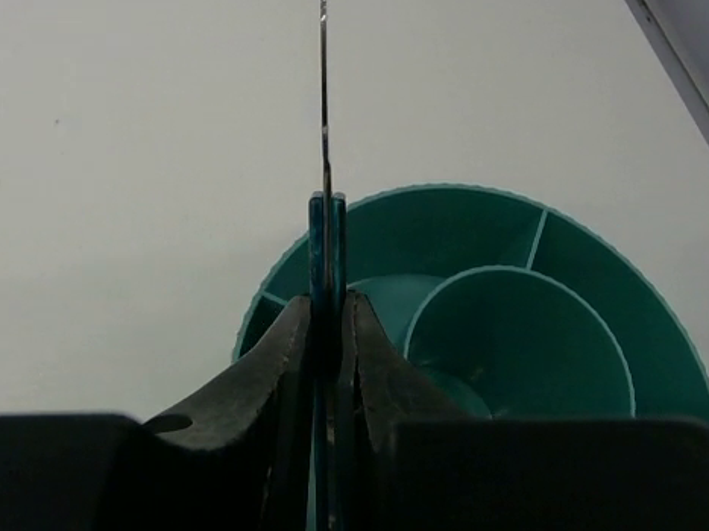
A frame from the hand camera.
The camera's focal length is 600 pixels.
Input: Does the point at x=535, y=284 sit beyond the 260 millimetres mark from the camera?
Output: nope
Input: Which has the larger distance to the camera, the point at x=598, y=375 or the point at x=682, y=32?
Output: the point at x=682, y=32
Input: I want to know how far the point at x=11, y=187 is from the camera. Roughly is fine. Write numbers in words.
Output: two hundred eighty-two millimetres
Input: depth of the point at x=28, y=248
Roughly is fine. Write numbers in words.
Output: two hundred sixty-nine millimetres
